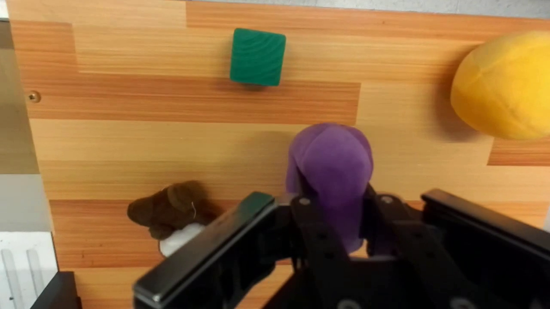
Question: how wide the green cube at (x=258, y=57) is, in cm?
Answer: 3.0cm

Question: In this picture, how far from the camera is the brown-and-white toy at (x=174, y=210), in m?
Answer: 0.221m

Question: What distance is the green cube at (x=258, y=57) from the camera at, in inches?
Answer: 7.2in

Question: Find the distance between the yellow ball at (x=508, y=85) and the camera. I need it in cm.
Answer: 18.3cm

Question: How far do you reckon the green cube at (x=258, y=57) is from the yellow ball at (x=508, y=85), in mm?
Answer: 146mm

